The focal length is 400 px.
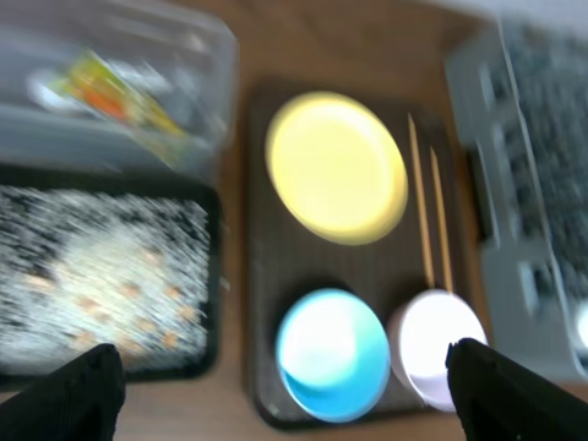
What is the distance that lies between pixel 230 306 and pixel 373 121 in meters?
0.295

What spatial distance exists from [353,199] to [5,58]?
40.3cm

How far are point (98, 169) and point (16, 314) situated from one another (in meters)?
0.152

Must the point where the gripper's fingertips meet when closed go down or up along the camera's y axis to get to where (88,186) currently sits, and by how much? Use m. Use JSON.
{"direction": "up", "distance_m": 0.067}

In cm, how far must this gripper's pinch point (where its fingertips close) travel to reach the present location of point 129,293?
32.4

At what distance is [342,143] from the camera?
51.3cm

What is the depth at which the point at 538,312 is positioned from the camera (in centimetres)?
48.0

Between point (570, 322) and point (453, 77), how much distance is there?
378mm

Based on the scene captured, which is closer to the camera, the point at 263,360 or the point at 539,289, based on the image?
the point at 263,360

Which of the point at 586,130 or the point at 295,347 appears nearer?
the point at 295,347

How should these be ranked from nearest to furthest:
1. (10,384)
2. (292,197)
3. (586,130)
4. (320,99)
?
1. (10,384)
2. (292,197)
3. (320,99)
4. (586,130)

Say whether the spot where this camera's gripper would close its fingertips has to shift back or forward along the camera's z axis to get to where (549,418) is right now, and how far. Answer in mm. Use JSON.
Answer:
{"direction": "back", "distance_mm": 34}

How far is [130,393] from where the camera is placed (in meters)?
0.358

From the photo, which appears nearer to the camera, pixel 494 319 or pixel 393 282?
pixel 393 282

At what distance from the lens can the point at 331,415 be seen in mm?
375

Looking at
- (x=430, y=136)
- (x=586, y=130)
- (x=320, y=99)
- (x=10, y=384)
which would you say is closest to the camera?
(x=10, y=384)

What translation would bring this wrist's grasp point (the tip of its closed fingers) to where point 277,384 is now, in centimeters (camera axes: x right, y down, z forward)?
(-1.4, 13.5, 31.4)

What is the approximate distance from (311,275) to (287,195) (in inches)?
3.77

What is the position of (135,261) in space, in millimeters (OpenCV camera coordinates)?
(-156, 40, 387)

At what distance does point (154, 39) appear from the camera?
0.391 m

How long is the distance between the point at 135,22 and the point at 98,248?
21.8 cm

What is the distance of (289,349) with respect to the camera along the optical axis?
0.422m

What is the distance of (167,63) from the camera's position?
0.425 metres

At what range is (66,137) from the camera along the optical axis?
0.332m

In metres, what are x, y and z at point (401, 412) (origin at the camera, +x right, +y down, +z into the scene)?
(0.121, 0.218, 0.453)

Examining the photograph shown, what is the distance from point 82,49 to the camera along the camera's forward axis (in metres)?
0.401

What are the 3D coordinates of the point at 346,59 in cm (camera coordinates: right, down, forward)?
(7.3, -22.7, 56.2)
